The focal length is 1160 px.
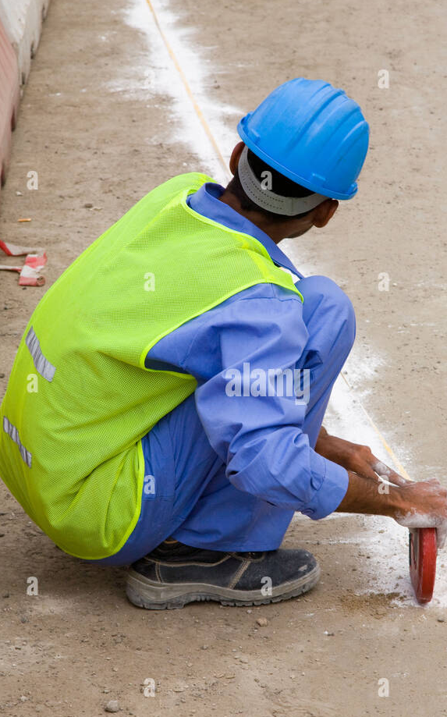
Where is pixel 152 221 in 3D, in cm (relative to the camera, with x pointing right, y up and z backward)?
(-18, 34, -292)

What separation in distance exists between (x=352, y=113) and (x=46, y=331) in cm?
94

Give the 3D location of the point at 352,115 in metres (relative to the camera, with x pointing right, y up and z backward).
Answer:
(0.32, 0.60, -2.88)

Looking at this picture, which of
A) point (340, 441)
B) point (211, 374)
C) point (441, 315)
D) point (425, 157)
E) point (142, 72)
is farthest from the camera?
point (142, 72)

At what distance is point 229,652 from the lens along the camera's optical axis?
119 inches

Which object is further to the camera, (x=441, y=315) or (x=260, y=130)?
(x=441, y=315)

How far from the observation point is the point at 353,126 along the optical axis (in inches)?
113

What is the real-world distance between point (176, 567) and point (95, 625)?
0.88 ft

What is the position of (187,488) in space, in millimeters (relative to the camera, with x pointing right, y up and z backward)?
(-94, -339, -3006)

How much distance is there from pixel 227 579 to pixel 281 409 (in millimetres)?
741

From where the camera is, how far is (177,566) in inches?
125

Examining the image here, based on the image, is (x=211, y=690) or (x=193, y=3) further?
(x=193, y=3)

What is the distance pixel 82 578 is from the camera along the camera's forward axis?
337 centimetres

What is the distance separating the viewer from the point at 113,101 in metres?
7.04

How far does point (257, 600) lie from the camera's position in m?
3.22

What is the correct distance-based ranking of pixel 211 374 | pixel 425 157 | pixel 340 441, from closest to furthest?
pixel 211 374 → pixel 340 441 → pixel 425 157

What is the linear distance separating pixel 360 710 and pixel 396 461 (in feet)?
4.07

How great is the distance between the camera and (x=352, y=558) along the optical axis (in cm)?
351

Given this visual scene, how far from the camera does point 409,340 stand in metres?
4.70

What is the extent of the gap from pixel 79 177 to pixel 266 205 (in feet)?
11.2

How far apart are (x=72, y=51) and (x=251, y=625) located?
18.1 ft

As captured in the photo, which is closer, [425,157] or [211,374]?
[211,374]

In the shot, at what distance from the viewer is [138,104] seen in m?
6.97
